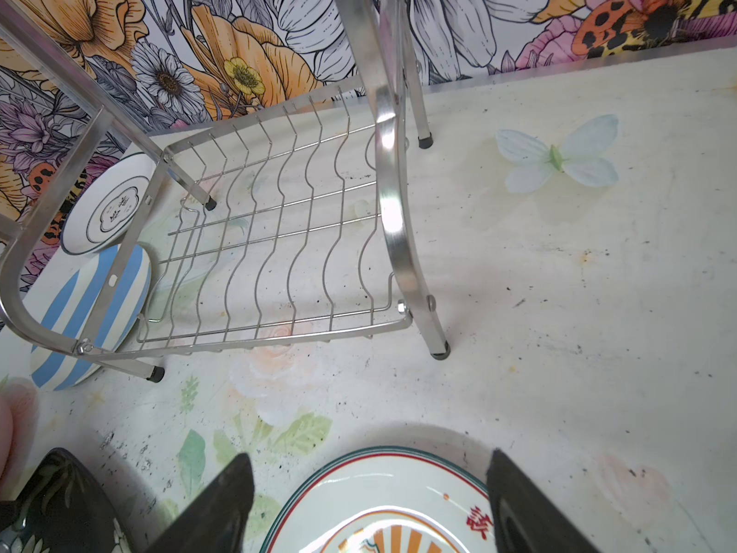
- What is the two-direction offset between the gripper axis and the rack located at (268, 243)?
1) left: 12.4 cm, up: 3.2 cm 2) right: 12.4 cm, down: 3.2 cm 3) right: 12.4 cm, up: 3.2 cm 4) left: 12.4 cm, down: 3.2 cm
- 4
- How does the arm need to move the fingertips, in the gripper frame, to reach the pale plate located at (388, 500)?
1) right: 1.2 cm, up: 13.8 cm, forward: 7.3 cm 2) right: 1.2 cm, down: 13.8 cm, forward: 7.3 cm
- 2
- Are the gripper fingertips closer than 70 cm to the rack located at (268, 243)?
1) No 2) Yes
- 2
